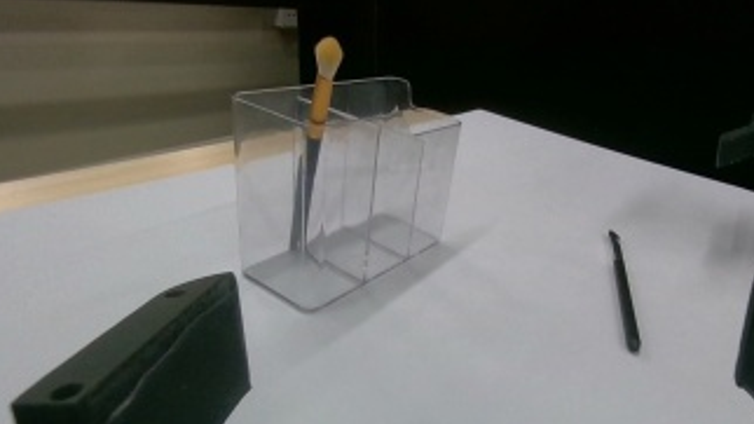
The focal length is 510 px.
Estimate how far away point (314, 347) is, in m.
0.245
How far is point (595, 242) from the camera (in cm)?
39.9
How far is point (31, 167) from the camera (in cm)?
127.1
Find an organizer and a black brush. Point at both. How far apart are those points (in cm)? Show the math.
Organizer: at (343, 188), depth ~ 24.6 cm
Black brush: at (624, 291), depth ~ 32.6 cm
Difference across the image ~ 17.4 cm
Depth difference = 32.6 - 24.6 = 8.0 cm
Total distance = sqrt(difference across the image**2 + depth difference**2) = sqrt(17.4**2 + 8.0**2) = 19.2 cm
